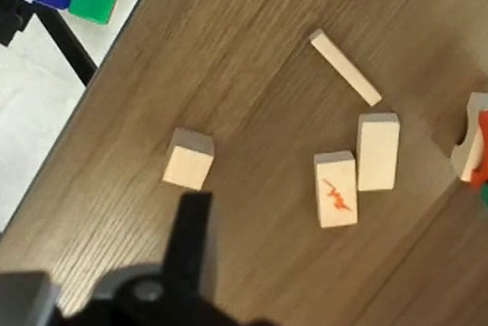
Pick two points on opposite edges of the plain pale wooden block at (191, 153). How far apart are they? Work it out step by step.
True size ≈ 3.9 cm
Endpoints: (182, 185), (197, 132)
Apparent size = √((197 − 182)² + (185 − 132)²) = 55 px
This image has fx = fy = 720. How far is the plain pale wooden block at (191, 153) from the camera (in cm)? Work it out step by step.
Depth = focal length × true size ÷ apparent size = 720 × 3.9 ÷ 55 = 51.1 cm
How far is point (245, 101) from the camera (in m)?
0.523
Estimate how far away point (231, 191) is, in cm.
56.3
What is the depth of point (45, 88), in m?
1.286
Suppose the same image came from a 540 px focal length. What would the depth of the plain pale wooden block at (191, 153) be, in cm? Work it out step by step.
Depth = focal length × true size ÷ apparent size = 540 × 3.9 ÷ 55 = 38.3 cm
